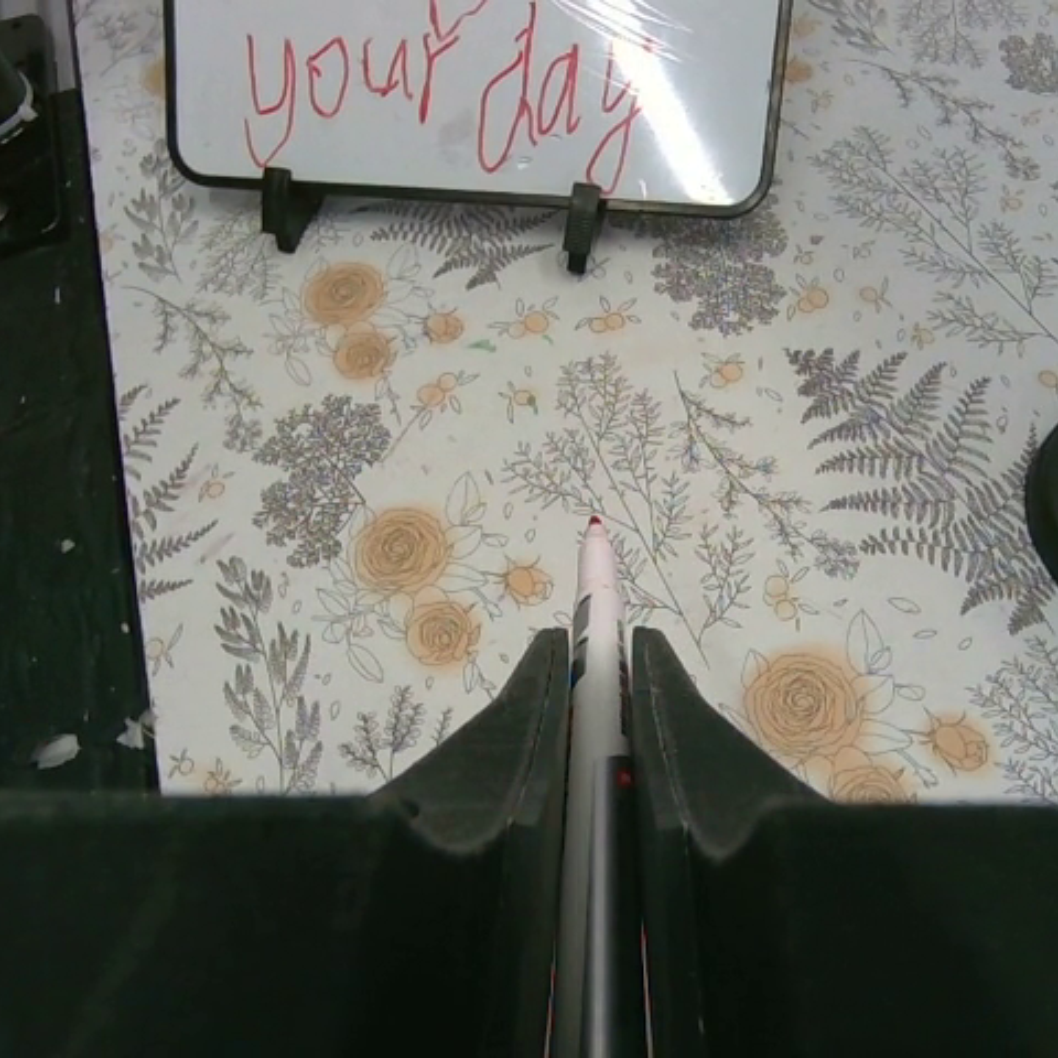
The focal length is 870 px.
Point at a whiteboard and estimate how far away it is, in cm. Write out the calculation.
Position in the image: (516, 100)
Opposite edges: (168, 106), (776, 106)
Span in pixels = 776 - 168 = 608 px
Actual span ≈ 29.5 cm
Distance = focal length × actual span / span in pixels = 870 × 29.5 / 608 = 42.2 cm
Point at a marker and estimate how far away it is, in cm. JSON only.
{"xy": [600, 1023], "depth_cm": 8.3}
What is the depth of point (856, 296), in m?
0.404
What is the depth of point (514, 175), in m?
0.406
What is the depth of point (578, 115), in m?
0.398
